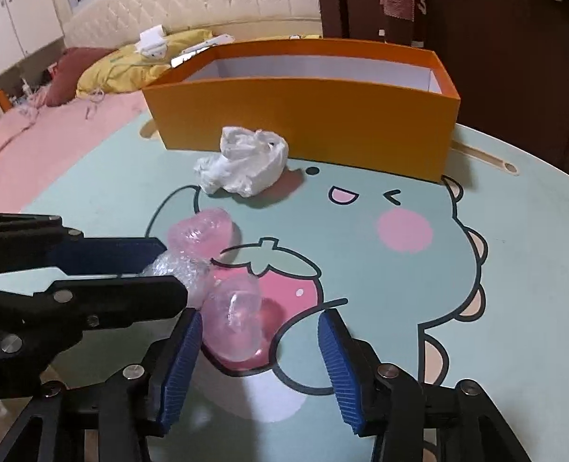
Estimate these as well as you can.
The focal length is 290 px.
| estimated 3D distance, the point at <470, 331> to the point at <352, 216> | 9.5 centimeters |
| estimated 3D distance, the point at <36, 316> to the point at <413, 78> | 31.6 centimeters |
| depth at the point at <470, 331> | 11.7 centimeters |
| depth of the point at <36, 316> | 5.8 centimeters |
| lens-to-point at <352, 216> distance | 17.2 centimeters |
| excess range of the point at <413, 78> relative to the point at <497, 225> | 7.7 centimeters |
